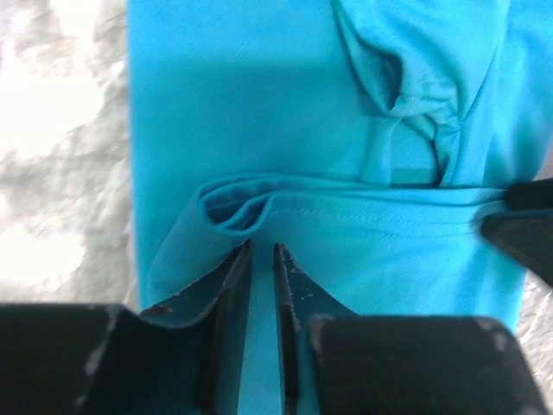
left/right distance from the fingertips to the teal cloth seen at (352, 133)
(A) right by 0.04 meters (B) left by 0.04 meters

A

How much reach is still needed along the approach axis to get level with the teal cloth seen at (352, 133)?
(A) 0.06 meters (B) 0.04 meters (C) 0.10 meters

B

